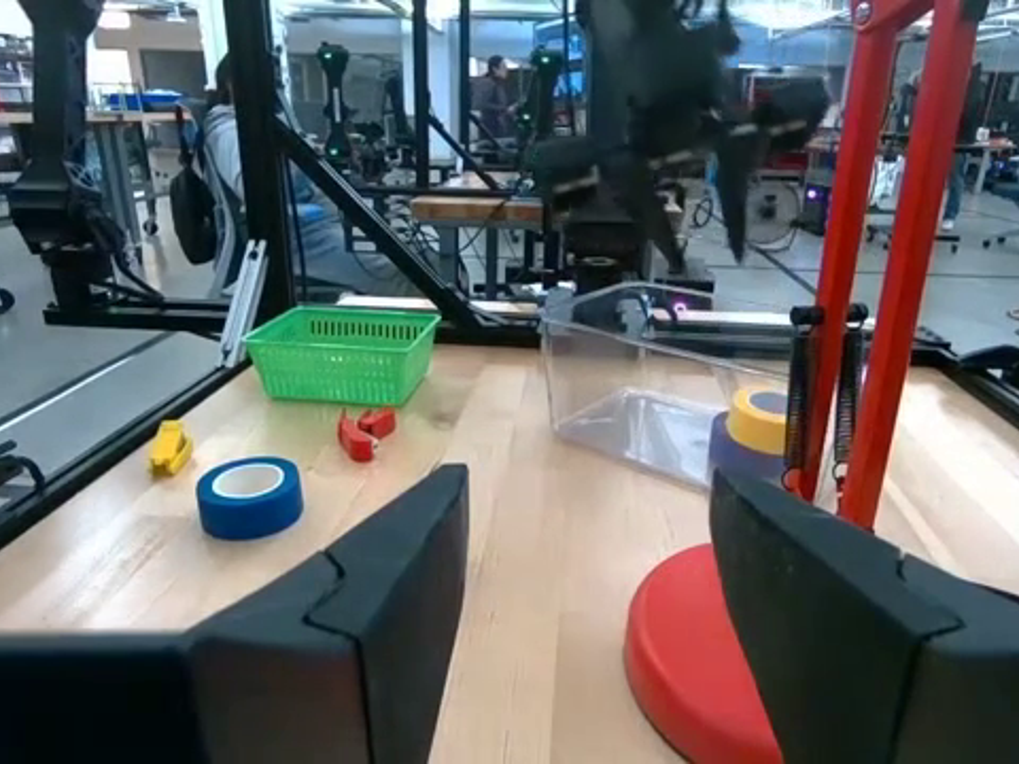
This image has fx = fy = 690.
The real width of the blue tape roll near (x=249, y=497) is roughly 0.06m.
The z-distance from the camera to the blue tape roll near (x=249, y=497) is 0.41m.
